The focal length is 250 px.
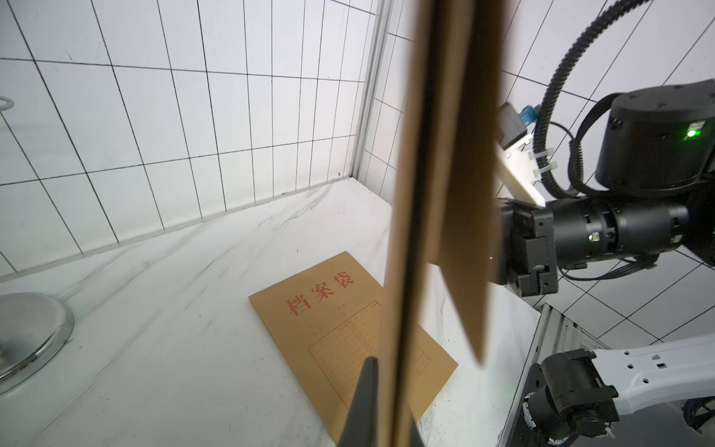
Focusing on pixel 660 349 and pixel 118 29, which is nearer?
pixel 660 349

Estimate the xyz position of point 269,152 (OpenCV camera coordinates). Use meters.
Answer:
(-0.267, -0.180, 0.666)

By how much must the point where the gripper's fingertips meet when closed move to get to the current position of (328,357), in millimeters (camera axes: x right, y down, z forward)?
(-71, 159, 326)

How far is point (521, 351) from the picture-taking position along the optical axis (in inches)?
20.75

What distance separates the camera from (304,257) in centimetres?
57.4

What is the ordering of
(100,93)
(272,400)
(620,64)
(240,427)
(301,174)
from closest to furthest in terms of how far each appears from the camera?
(240,427), (272,400), (100,93), (620,64), (301,174)

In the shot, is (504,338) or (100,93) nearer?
(100,93)

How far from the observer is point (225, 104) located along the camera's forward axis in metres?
0.536

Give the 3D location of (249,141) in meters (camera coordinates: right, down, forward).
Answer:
(-0.296, -0.191, 0.614)

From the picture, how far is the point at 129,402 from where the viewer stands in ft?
1.052

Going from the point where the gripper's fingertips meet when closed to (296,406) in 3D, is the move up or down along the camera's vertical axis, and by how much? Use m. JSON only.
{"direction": "down", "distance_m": 0.195}

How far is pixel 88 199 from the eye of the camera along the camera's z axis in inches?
17.93

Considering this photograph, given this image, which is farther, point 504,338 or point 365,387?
point 504,338

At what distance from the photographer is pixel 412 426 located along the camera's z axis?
0.065 metres

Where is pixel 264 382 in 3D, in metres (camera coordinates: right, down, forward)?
(-0.158, 0.220, 0.373)

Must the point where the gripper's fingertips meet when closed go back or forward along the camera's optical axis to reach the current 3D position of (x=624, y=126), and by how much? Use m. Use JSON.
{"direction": "forward", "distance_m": 0.090}

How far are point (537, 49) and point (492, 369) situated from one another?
59.7 cm

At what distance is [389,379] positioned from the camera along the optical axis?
0.206 ft

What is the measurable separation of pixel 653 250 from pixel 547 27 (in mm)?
480

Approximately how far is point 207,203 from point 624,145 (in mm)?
729

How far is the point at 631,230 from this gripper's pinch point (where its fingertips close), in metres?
0.238

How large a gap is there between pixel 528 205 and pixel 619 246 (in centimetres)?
7.6

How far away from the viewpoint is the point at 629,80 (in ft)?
1.429

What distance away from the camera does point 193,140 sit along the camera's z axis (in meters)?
0.528

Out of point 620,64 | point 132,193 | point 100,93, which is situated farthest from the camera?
point 132,193

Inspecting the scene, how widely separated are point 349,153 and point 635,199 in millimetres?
777

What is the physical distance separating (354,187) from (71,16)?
0.645 meters
